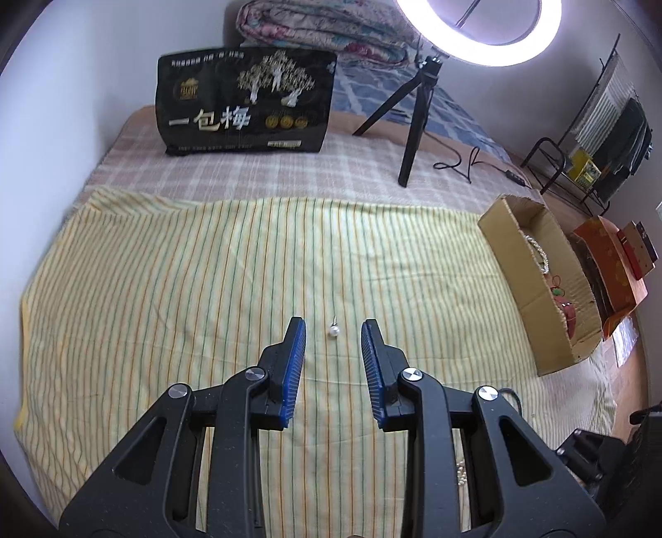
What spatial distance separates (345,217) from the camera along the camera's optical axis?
0.287 metres

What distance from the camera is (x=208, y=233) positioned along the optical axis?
0.766 feet

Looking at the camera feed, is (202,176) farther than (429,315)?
Yes

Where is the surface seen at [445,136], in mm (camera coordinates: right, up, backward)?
(294, 323, -557)

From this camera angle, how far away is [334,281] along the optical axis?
238mm

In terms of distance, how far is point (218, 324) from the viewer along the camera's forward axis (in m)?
0.190

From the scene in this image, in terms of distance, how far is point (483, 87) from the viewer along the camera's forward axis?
123.3 cm

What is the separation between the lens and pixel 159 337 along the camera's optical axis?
16.9 cm

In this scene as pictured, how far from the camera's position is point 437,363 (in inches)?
8.45

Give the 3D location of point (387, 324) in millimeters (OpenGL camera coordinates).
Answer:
(51, -58, -227)

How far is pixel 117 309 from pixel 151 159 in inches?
8.89

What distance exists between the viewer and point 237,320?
196 mm

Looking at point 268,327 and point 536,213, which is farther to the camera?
point 536,213

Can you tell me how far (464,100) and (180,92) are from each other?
1841 millimetres

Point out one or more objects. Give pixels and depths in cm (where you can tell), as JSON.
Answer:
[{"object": "clothes rack", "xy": [599, 137]}, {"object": "orange box", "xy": [608, 265]}, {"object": "black printed bag", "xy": [244, 103], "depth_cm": 26.8}, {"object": "tripod", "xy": [413, 137], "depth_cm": 32.8}, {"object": "small pearl earring", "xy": [333, 330], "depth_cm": 20.9}]

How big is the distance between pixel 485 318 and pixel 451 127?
62.1cm

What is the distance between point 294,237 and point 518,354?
0.300 meters

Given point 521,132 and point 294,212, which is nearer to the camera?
point 294,212
